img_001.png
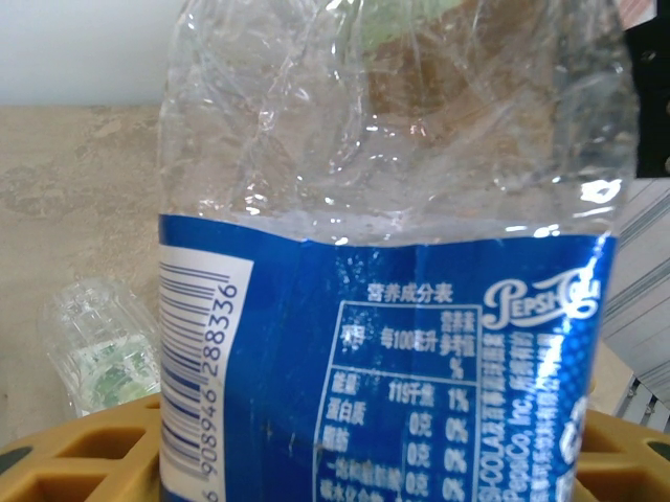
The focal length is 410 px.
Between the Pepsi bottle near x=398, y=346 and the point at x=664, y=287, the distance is 75.5 cm.
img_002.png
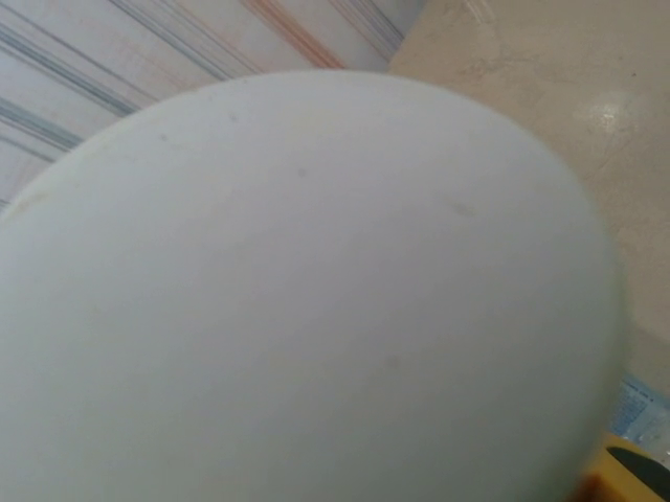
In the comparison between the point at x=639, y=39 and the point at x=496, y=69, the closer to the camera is the point at x=639, y=39.
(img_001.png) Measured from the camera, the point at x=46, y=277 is 35.8 cm away.
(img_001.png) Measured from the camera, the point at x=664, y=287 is 61.3 cm away.
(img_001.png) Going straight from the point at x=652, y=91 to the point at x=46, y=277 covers 42.6 cm.
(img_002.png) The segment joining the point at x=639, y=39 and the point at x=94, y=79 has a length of 59.1 cm.
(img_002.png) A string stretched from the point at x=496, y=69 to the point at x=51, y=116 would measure 54.0 cm.
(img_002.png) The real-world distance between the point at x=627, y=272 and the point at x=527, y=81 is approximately 23.1 cm.
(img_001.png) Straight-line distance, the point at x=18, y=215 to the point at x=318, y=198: 44.3 cm.
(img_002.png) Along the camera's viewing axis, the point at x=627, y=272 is 29.6 cm out.
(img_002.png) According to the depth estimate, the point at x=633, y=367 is 27.3 cm from the camera.
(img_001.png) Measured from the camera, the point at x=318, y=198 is 6.1 cm away.
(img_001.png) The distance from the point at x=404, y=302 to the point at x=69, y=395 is 30.6 cm.
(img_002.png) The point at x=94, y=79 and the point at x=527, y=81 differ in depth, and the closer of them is the point at x=527, y=81.
